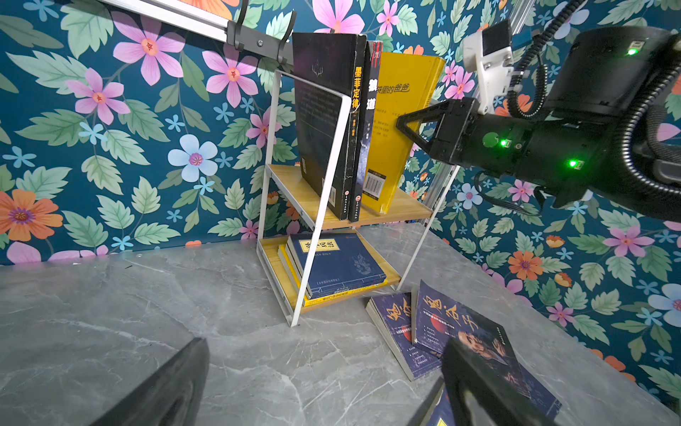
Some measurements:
the depth move for the yellow book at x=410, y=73 to reach the yellow label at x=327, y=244, relative to the camera, is farther
The sideways direction that takes the gripper toward the yellow book is right.
